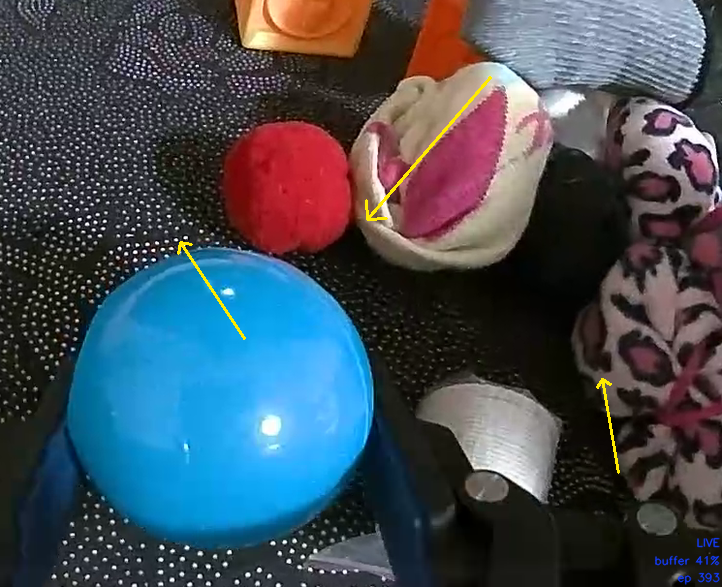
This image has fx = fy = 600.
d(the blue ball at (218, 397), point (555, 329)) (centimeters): 15.2
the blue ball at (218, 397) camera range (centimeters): 7.5
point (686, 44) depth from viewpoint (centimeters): 16.9
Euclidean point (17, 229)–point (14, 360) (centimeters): 4.6
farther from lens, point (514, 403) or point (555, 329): point (555, 329)
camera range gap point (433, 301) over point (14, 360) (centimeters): 5.4
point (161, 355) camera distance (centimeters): 7.6
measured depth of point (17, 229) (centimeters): 16.0
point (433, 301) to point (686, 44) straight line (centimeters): 12.4
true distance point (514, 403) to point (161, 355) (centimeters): 8.8
